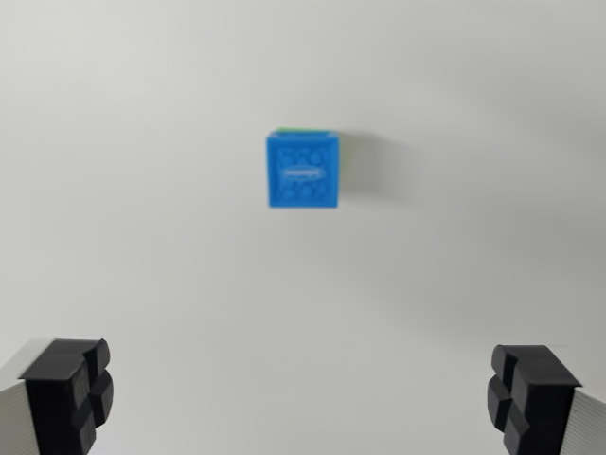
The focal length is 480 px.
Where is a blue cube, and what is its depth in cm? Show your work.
Location: (301, 156)
Endpoints: (268, 168), (338, 168)
Size in the image = 338 − 268 = 70 px
Physical size ≈ 5.2 cm
Distance from the camera = focal length × physical size / size in the image = 480 × 5.2 / 70 = 35.7 cm
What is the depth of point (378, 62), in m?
0.433
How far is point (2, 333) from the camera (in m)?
0.507
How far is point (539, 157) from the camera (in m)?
0.457
